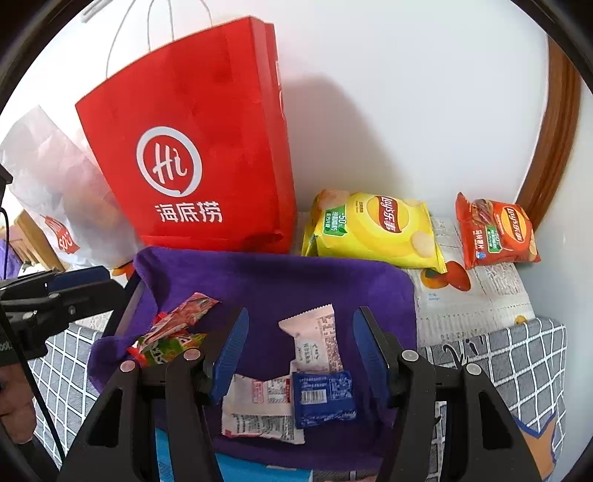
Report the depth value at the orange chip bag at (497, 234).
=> 25.3 centimeters
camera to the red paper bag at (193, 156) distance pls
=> 18.2 centimeters
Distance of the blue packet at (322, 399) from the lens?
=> 16.4 centimeters
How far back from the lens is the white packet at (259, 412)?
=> 15.5 centimeters
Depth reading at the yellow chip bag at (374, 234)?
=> 26.4 centimeters
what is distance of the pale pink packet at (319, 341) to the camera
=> 19.6 centimeters
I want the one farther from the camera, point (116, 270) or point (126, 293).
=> Point (116, 270)
